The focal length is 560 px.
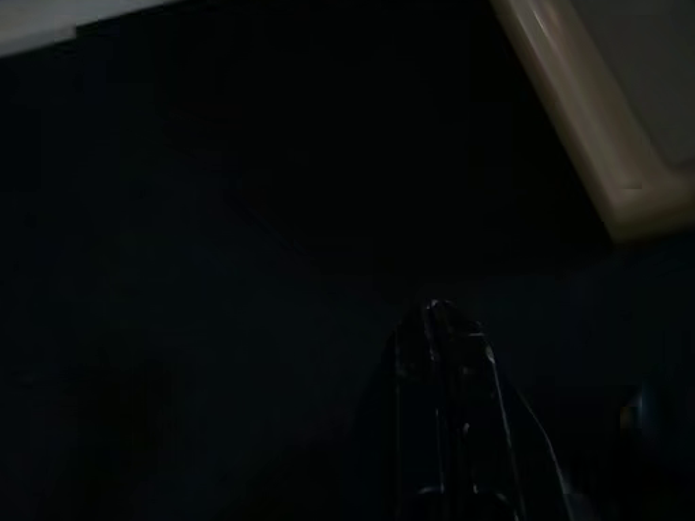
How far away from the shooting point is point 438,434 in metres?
0.073

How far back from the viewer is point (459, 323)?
0.094m

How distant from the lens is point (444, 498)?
6.6 cm

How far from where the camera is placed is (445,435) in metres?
0.073

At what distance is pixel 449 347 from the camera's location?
8.8 cm

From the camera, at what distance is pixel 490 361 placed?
0.086m

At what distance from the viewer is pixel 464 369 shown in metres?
0.084

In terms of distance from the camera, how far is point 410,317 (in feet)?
0.317
